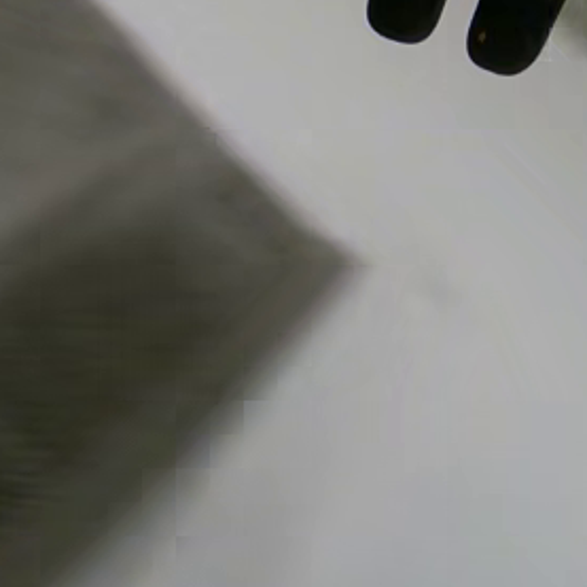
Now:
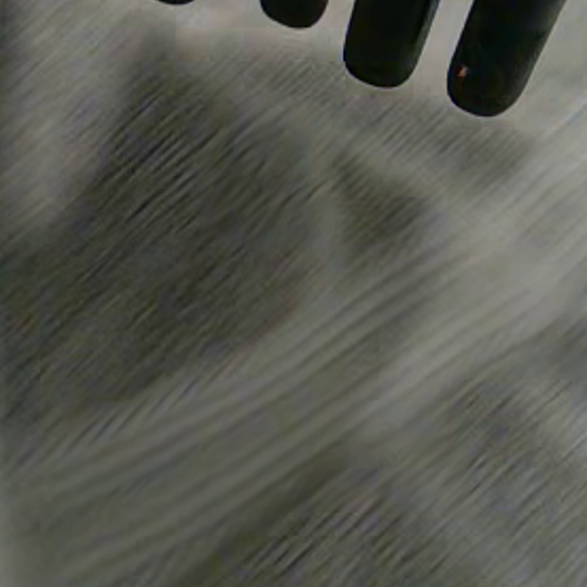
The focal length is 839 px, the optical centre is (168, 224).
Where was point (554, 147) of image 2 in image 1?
out of view
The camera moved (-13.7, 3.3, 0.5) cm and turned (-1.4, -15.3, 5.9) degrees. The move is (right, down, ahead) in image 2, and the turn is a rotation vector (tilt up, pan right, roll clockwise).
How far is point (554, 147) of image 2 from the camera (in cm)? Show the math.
Match in image 1: out of view, so can't triangulate
Estimated depth ≈ 24.7 cm
